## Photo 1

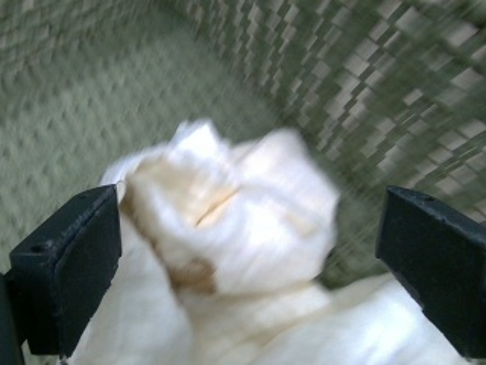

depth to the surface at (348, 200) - 20.0 cm
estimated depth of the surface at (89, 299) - 7.5 cm
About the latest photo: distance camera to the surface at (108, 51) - 24.6 cm
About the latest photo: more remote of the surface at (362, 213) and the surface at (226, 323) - The surface at (362, 213)
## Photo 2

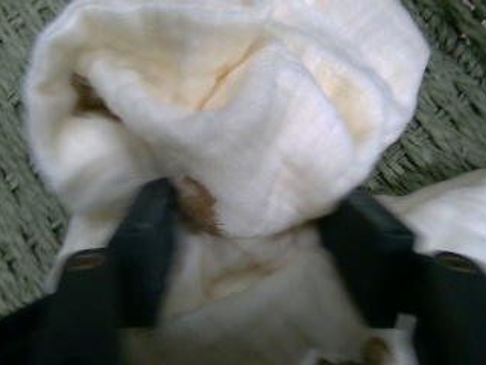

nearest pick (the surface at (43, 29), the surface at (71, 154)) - The surface at (71, 154)
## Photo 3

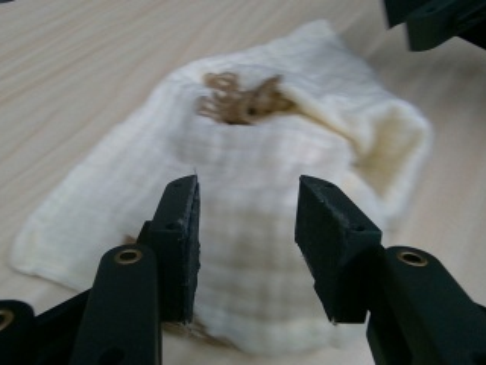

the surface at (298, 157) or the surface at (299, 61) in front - The surface at (298, 157)
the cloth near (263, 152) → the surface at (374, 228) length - 9.3 cm
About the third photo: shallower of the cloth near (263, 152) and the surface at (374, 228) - The surface at (374, 228)
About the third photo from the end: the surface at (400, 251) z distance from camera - 9.0 cm
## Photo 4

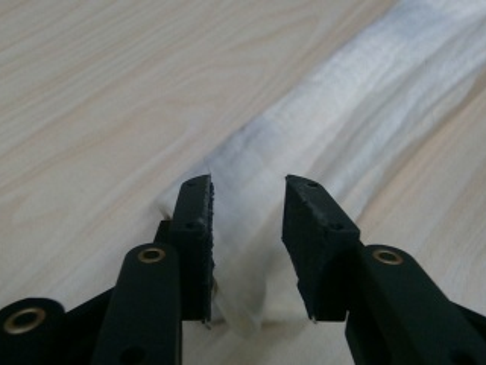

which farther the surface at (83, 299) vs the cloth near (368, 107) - The cloth near (368, 107)
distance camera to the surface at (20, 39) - 21.2 cm
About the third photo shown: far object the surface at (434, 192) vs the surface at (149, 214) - The surface at (434, 192)
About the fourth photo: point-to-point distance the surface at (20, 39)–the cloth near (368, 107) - 22.9 cm
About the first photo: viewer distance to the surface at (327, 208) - 19.4 cm
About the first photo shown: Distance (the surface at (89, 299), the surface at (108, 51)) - 22.4 cm
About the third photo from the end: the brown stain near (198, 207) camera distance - 9.4 cm
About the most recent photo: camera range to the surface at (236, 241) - 14.5 cm
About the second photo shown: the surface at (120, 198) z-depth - 9.6 cm
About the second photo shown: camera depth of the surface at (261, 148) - 8.7 cm
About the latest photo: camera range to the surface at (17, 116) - 18.2 cm
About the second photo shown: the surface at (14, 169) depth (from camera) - 12.0 cm
